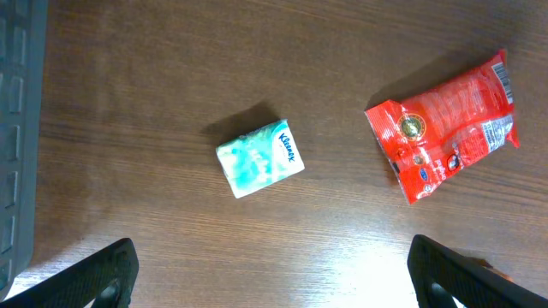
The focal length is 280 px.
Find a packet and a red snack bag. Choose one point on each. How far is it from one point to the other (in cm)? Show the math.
Packet: pixel (259, 157), depth ≈ 26.4 cm
Red snack bag: pixel (438, 131), depth ≈ 29.1 cm
Difference in the image plane ≈ 18.9 cm
Depth difference = 29.1 - 26.4 = 2.7 cm
Straight-line distance = √(difference in the image plane² + depth difference²) = √(18.9² + 2.7²) = 19.1 cm
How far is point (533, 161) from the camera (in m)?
0.343
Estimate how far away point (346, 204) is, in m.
0.313
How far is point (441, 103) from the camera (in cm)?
28.8
